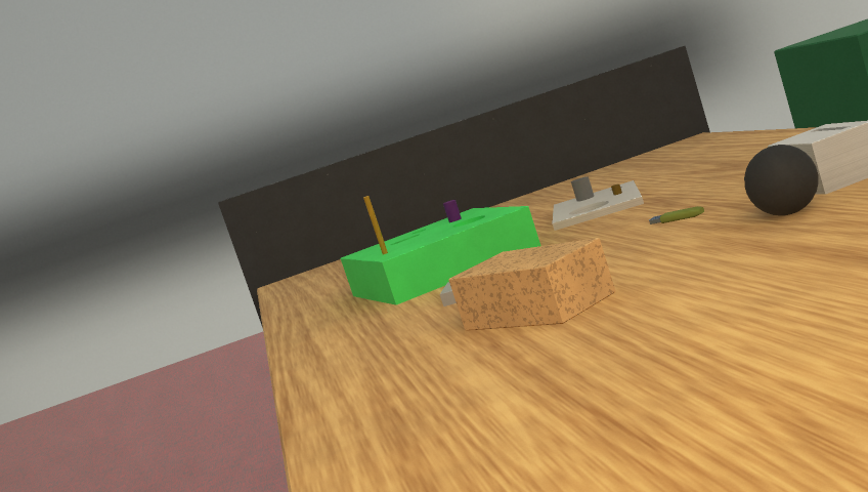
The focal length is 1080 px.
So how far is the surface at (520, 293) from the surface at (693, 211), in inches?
10.8

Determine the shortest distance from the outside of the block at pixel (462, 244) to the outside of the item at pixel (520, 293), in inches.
7.3

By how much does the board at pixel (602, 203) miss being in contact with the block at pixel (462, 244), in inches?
1.9

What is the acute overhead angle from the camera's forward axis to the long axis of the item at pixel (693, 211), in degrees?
52

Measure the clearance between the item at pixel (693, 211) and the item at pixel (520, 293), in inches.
7.9

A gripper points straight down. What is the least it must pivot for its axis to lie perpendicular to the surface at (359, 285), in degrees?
90

